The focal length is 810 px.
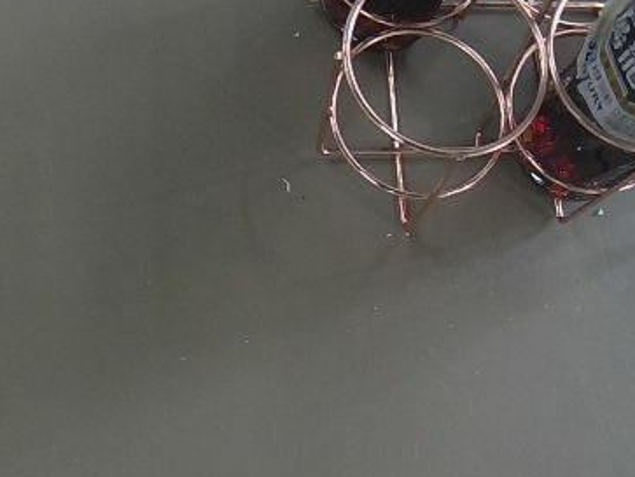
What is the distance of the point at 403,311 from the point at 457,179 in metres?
0.081

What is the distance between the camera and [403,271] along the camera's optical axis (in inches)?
16.91

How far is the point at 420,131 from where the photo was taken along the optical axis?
449mm

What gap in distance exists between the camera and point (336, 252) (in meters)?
0.429

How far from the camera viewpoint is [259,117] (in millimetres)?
443

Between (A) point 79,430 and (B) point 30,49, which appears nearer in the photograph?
(A) point 79,430

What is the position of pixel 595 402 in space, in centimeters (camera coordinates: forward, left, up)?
(42.1, -14.9, -8.8)

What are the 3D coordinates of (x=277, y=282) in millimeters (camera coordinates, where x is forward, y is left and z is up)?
(422, 21, -23)

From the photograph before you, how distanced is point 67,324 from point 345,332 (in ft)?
0.449

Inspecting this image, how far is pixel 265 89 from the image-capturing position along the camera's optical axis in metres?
0.447

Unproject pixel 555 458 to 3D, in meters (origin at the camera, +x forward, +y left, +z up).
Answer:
(0.412, -0.124, -0.115)

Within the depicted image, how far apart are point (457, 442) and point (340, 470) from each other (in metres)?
0.062

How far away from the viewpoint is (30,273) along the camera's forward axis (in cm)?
41.3

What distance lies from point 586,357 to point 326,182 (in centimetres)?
16.9

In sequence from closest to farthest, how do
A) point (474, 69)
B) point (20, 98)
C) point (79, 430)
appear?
point (79, 430)
point (20, 98)
point (474, 69)

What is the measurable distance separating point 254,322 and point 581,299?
6.98 inches

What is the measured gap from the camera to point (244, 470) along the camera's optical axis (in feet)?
1.305

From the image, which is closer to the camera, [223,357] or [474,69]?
[223,357]

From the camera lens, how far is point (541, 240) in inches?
17.36

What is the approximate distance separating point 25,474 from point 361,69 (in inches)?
10.58

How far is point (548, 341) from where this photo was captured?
1.401 ft

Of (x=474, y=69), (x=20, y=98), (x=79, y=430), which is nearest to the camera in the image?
(x=79, y=430)

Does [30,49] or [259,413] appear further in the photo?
[30,49]
